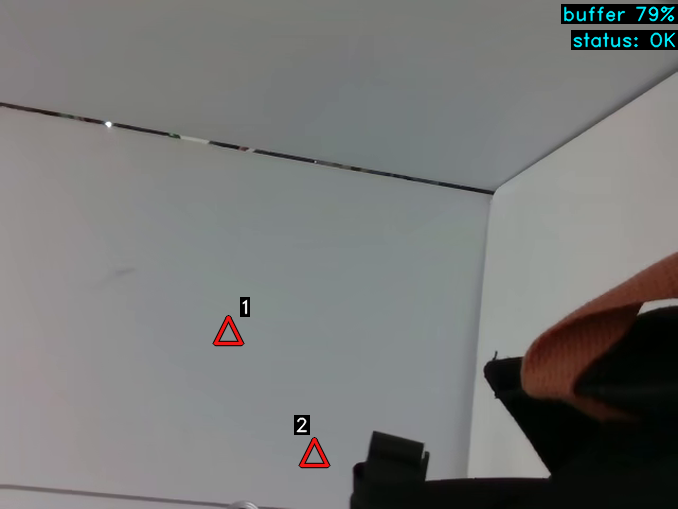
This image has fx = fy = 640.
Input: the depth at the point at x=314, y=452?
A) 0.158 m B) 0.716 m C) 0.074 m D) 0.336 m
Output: B
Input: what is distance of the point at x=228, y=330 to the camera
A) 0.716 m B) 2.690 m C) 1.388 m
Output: A
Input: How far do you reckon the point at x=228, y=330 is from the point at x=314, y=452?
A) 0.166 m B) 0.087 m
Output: A
